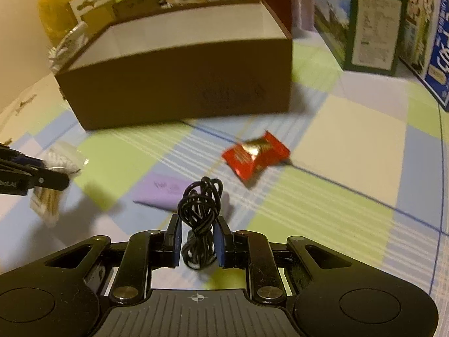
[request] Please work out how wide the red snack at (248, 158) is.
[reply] 0.036 meters
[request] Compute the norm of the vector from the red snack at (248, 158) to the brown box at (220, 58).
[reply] 0.128 meters
